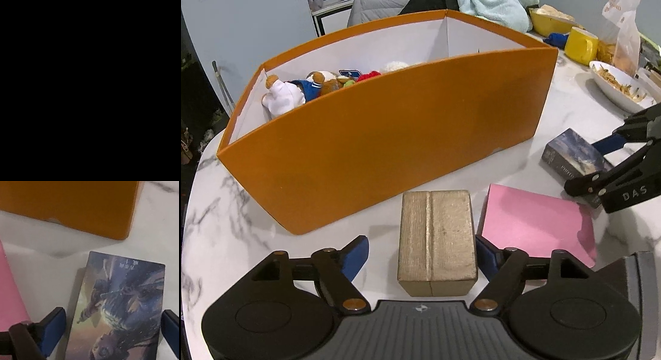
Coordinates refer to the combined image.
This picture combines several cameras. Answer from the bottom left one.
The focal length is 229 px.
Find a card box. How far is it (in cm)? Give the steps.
Position in the image: (118, 310)
Edge pixels: (74, 311), (160, 321)
Size in the image = √((160 − 74)² + (321 − 311)²) = 87 px
Actual size ≈ 5.1 cm
Distance from the camera = focal length × actual size ÷ size in the image = 229 × 5.1 ÷ 87 = 13.4 cm
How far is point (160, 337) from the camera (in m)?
0.158
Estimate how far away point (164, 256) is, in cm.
19.5
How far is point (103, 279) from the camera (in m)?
0.141
